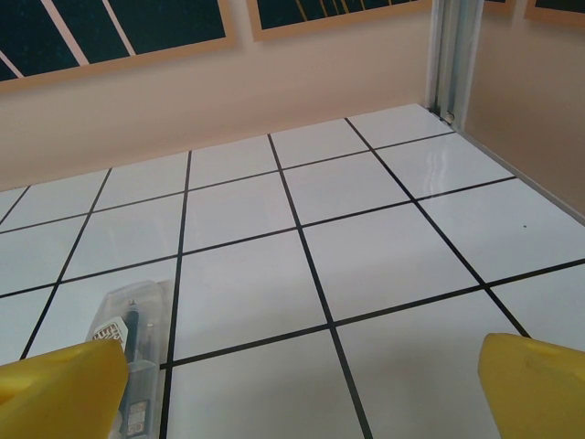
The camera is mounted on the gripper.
Operator: For this image, determine the depth of pixel column 407, row 90. Report lengths in centimetres.
Robot: That's 48.2 cm.
Operator: For this image, determine the depth of pixel column 414, row 206. Report lengths in centimetres.
Robot: That's 30.3 cm.
Operator: For this image, determine the depth of pixel column 270, row 359. Report lengths in centimetres.
Robot: That's 20.9 cm.
Operator: For this image, determine the depth of pixel column 424, row 101. Report lengths in centimetres.
Robot: That's 49.4 cm.
Operator: For this image, determine the depth of pixel column 121, row 49. Report lengths in centimetres.
Robot: That's 40.7 cm.
Operator: For this image, determine the depth of pixel column 186, row 81. Report lengths in centimetres.
Robot: That's 43.3 cm.
Operator: Tell me the distance between pixel column 121, row 49 and pixel column 407, row 90. Report lengths in centimetres.
Robot: Around 35.7 cm.
Operator: What is the distance between the camera and pixel column 129, row 302? Report lengths in centimetres.
Robot: I'd say 24.6 cm.
